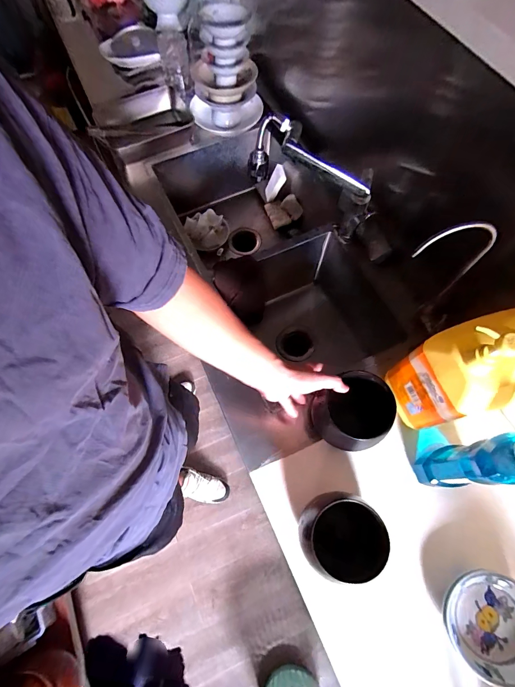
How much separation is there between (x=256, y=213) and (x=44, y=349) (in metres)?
1.005

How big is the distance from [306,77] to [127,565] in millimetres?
1793

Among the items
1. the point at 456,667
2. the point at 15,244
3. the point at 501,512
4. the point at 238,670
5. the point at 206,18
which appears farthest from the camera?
the point at 238,670

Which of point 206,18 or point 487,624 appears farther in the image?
point 206,18

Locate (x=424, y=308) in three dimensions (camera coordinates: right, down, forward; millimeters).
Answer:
(341, -66, 697)

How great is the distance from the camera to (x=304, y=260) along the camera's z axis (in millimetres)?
913

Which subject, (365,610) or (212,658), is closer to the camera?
(365,610)

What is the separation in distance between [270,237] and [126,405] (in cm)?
85.6

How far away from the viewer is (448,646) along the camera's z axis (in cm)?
50.3

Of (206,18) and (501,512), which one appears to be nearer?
(501,512)

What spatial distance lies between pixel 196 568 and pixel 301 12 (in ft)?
6.044

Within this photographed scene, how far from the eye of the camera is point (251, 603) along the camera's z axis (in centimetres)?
120.2

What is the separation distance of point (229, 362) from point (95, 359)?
0.824ft

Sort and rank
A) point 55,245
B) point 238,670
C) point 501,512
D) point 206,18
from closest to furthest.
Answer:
point 55,245
point 501,512
point 206,18
point 238,670

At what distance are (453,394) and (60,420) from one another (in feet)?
1.617

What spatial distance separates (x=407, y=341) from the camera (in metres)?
0.699

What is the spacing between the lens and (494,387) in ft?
1.471

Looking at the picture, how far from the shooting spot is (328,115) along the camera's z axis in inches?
39.64

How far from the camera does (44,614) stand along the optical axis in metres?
1.004

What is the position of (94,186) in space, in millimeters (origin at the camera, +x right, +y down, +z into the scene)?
(-138, -130, 283)

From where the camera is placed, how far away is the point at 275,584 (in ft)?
3.990

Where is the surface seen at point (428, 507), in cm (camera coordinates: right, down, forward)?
(31.3, 30.6, 59.7)

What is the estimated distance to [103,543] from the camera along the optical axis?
37.4 cm
